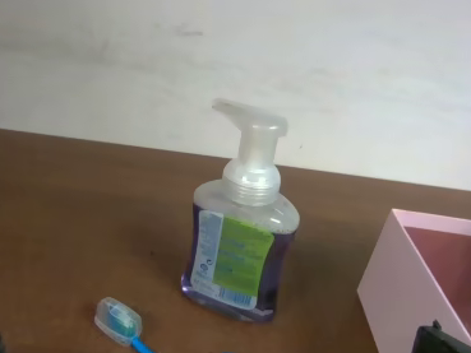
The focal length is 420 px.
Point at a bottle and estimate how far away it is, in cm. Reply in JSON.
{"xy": [244, 216], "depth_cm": 29.2}
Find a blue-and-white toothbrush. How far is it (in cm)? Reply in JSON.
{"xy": [116, 317], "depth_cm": 30.1}
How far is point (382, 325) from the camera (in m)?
0.329
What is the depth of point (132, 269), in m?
0.379
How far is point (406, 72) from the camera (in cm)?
56.4
